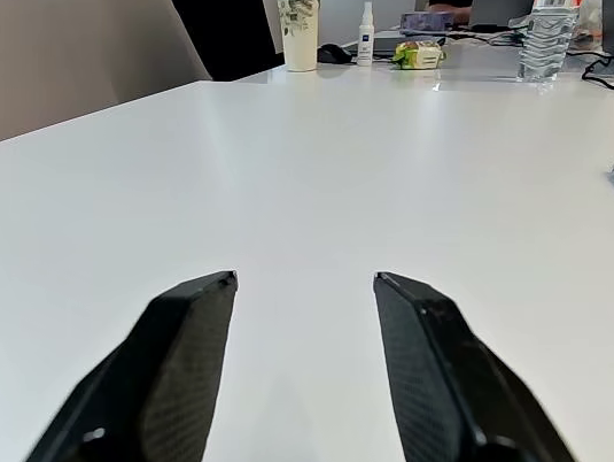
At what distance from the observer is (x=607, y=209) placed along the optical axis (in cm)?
23.4

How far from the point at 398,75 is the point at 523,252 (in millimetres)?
579

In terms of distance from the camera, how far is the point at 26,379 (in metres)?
0.15

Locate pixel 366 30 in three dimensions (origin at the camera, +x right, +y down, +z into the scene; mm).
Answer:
(128, -423, 786)

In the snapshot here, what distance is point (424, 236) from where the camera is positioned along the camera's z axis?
0.754 ft

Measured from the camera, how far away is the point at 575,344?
14.8 centimetres

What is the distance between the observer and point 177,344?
0.202 ft

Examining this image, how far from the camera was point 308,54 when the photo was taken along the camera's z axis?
0.78 m

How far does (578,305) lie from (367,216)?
13.6 cm

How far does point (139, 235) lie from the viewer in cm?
26.2

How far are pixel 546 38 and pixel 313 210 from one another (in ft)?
1.78

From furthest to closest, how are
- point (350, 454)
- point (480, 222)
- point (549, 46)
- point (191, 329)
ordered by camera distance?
1. point (549, 46)
2. point (480, 222)
3. point (350, 454)
4. point (191, 329)

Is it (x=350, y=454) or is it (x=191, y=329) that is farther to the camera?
(x=350, y=454)

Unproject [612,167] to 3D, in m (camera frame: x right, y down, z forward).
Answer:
(0.255, -0.053, 0.290)

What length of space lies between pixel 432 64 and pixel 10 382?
2.620 feet

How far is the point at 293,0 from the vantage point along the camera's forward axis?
725 mm

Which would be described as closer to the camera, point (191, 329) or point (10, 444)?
point (191, 329)

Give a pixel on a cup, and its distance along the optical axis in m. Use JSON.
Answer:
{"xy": [300, 7], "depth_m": 0.728}
